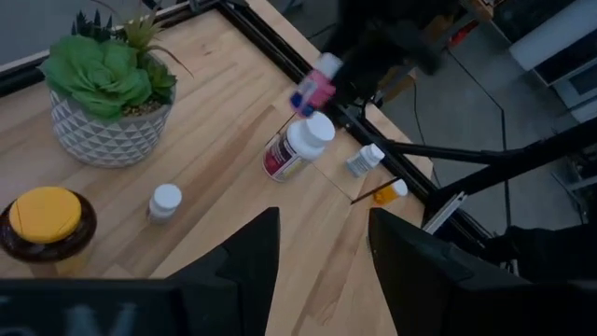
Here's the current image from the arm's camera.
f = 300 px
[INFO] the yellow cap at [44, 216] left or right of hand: left
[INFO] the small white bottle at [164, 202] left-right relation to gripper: left
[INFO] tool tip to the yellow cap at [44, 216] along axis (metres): 0.127
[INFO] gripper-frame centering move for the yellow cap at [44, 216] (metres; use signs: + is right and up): [-0.227, -0.066]
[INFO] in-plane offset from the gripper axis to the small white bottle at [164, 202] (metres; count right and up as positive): [-0.182, -0.111]
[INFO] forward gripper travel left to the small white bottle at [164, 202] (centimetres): 24.6
